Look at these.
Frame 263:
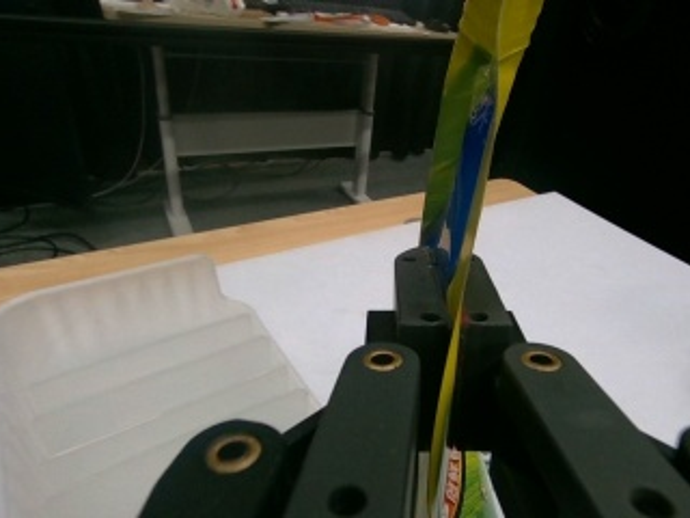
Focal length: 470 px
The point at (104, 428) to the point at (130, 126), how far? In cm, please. ~165.7 cm
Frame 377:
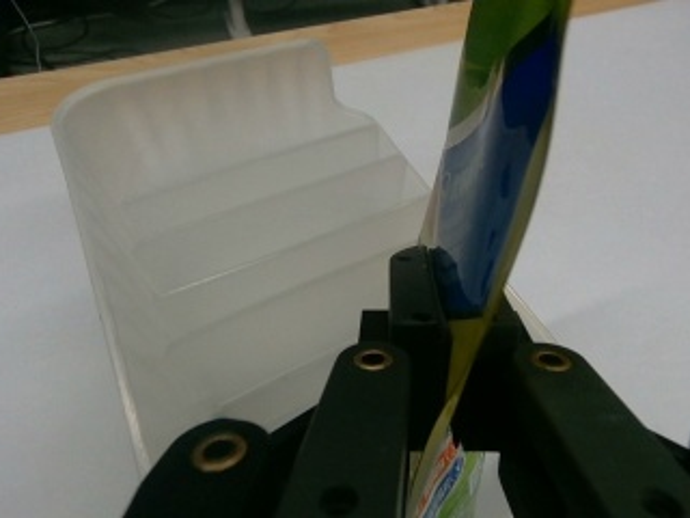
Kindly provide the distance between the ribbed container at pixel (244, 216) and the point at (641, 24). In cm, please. About 45.0 cm apart.
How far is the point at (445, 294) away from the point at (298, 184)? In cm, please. roughly 15.5 cm
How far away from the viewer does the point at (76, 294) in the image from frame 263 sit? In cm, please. About 29.1 cm from the camera.
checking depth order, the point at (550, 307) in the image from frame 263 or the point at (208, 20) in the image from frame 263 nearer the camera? That's the point at (550, 307) in the image from frame 263.
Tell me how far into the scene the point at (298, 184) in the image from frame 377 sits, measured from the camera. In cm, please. It's 23.1 cm away.
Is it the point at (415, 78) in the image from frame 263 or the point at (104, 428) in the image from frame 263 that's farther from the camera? It's the point at (415, 78) in the image from frame 263.
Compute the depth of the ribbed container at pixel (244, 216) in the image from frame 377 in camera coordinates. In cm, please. About 22.5 cm.
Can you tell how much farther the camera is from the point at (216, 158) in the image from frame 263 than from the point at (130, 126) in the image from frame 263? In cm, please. The point at (216, 158) in the image from frame 263 sits 36.6 cm further back.
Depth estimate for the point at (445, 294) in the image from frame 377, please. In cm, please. It's roughly 8.8 cm from the lens.
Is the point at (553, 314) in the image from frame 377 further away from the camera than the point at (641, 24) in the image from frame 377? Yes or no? no
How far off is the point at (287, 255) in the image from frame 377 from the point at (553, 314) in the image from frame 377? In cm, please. Around 14.5 cm, point to point.
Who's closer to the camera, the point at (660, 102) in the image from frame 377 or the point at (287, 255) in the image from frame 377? Looks like the point at (287, 255) in the image from frame 377.
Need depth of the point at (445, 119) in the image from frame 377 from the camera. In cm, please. About 34.0 cm.
